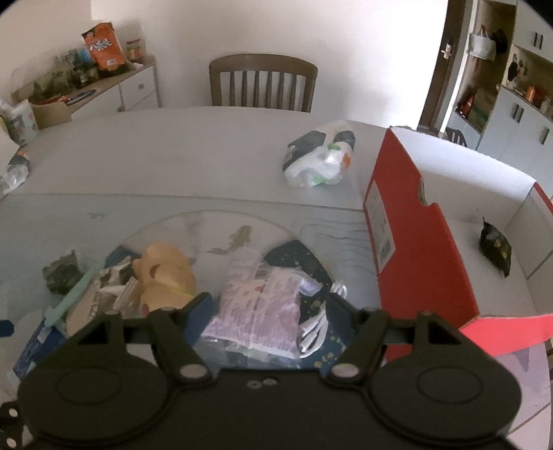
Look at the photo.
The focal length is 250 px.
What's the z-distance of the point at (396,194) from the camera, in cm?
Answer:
21.0 centimetres.
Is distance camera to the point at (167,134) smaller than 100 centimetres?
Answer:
Yep.
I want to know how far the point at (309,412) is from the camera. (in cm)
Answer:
4.4 centimetres.
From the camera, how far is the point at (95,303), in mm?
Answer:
154 millimetres.
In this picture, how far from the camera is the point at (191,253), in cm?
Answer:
24.9 centimetres.
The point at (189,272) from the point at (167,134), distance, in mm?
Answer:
331 millimetres.
